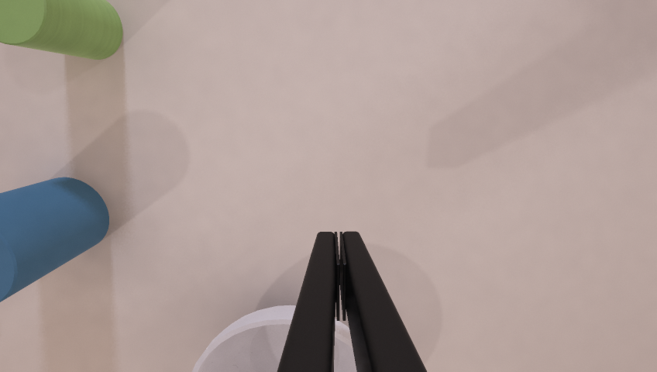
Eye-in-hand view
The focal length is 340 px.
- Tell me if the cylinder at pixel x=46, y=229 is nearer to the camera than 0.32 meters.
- yep
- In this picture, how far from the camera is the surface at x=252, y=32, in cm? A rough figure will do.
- 19 centimeters from the camera.
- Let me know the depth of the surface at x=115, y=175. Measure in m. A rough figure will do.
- Around 0.21 meters.
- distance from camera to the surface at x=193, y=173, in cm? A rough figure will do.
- I'd estimate 21 centimeters.
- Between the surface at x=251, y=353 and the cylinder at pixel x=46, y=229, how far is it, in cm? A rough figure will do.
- Estimated: 14 centimeters.
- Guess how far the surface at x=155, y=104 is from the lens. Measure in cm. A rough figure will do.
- That's 20 centimeters.
